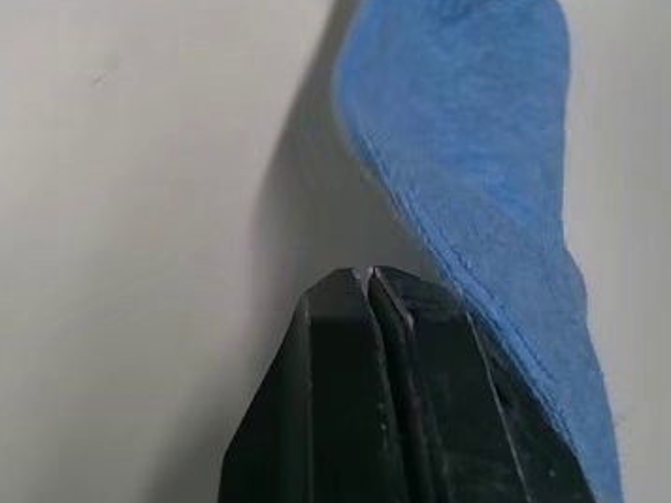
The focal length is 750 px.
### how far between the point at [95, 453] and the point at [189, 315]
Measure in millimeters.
Around 30mm, point to point.

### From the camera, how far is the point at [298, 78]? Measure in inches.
I'd say 6.9in.

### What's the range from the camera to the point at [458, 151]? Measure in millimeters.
It's about 149mm away.

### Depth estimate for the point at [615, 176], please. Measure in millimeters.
It's 182mm away.

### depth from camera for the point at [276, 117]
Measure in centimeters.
16.7cm or so.

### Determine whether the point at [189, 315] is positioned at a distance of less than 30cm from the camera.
yes

